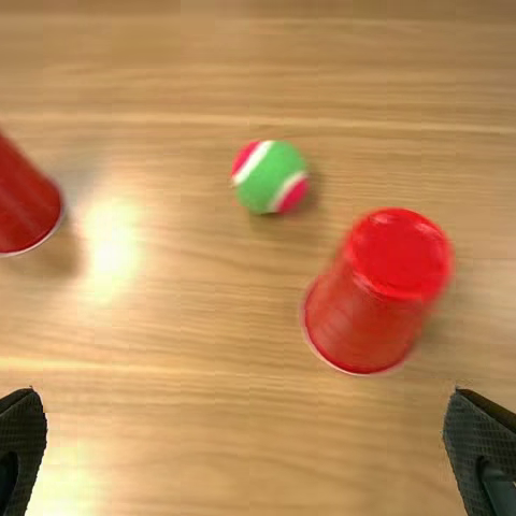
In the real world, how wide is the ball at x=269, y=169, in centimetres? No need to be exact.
About 6 cm.
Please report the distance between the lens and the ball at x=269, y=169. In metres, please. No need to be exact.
About 0.34 m.
